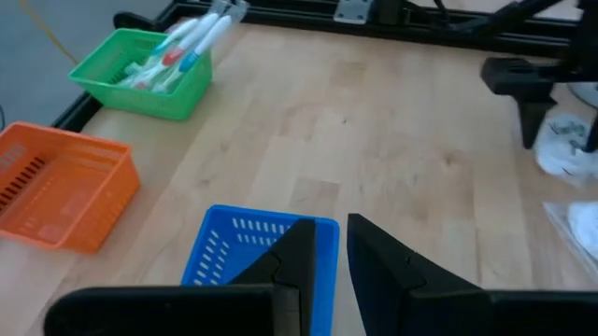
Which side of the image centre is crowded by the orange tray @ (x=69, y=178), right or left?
left

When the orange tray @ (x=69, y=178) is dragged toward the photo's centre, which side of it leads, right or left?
right

